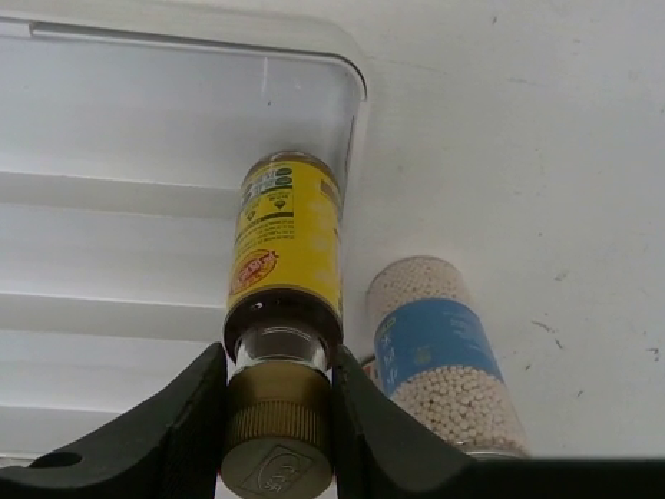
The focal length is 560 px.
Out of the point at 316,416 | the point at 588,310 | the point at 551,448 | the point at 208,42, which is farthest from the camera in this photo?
the point at 551,448

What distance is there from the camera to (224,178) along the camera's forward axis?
28.9 centimetres

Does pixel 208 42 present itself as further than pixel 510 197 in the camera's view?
No

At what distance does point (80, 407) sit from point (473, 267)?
27.9cm

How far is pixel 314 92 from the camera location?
26.9 centimetres

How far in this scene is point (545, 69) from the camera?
276 millimetres

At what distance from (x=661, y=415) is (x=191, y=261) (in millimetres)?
356

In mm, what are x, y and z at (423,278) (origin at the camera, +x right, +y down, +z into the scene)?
(50, 17, 312)

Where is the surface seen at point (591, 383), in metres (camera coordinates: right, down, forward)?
(0.180, 0.094, 0.392)

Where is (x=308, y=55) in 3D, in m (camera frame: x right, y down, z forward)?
(-0.009, -0.076, 0.226)

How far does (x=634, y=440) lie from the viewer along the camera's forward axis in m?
0.429

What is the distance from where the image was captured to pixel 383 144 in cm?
29.1

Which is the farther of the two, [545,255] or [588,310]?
[588,310]

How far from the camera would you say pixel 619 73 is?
0.279 m

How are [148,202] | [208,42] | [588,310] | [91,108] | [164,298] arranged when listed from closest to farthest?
[208,42] → [91,108] → [148,202] → [164,298] → [588,310]

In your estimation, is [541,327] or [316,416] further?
[541,327]

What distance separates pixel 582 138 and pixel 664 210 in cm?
7.1

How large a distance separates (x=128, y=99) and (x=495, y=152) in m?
0.183

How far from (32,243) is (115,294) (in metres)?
0.053

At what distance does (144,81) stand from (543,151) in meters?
0.201

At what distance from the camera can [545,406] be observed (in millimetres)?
403

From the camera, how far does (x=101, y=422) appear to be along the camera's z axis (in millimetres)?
373

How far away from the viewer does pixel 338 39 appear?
9.85 inches
